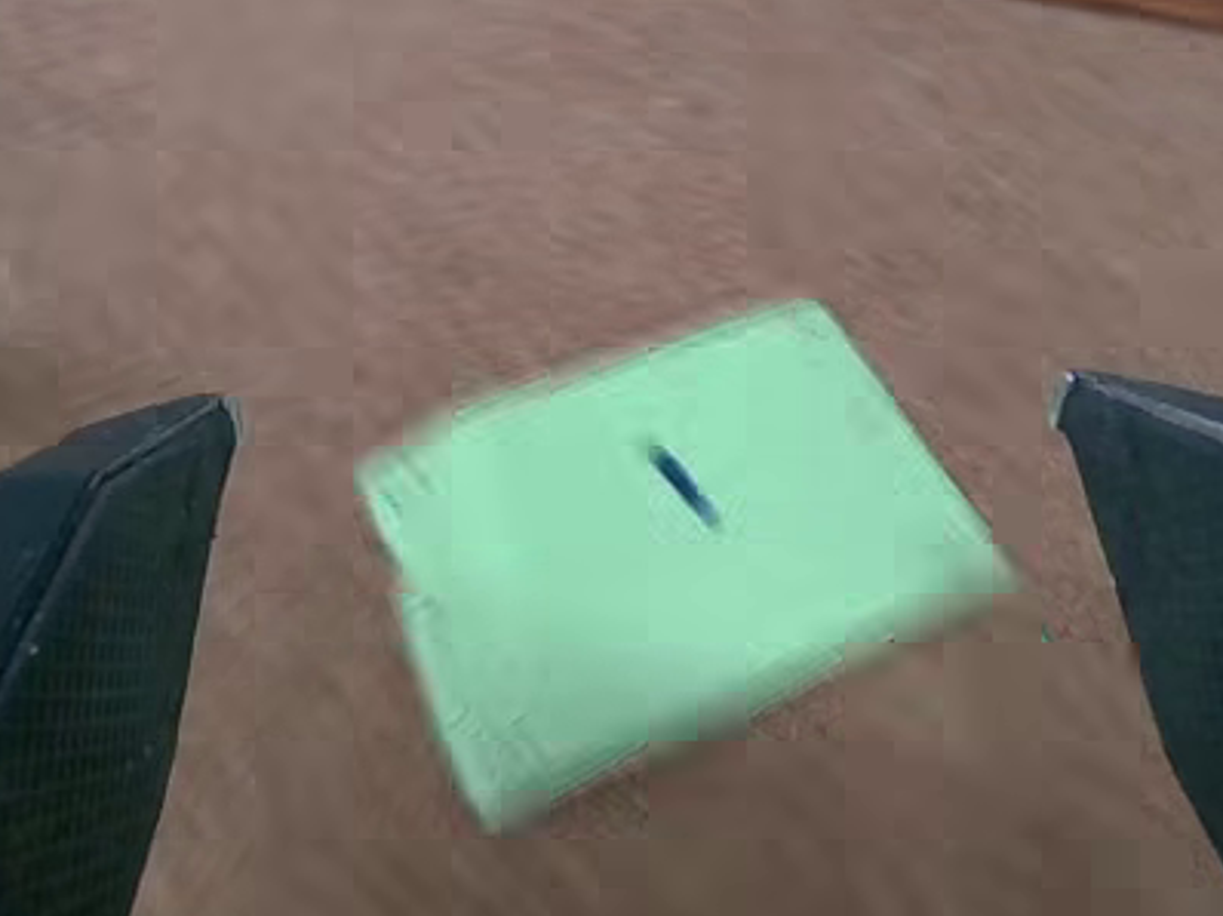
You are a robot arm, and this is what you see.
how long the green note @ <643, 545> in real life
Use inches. Looks like 2.9 in.
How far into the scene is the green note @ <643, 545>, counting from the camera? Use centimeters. The depth is 16.0 cm.
